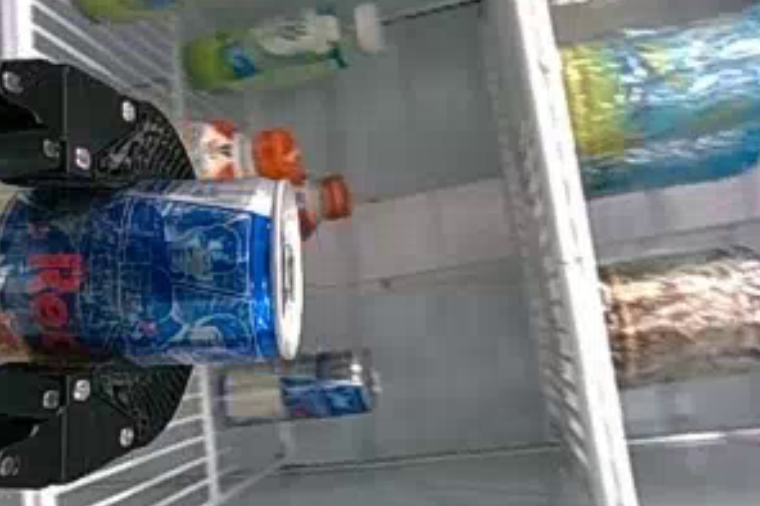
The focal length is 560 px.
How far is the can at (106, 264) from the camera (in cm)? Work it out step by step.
True span ≈ 4.3 cm
Edges: (106, 193), (106, 358)
Span in pixels = 358 − 193 = 165 px
Depth = focal length × true span / span in pixels = 560 × 4.3 / 165 = 14.6 cm
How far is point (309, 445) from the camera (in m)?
0.60
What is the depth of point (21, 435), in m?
0.11
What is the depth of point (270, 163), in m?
0.34
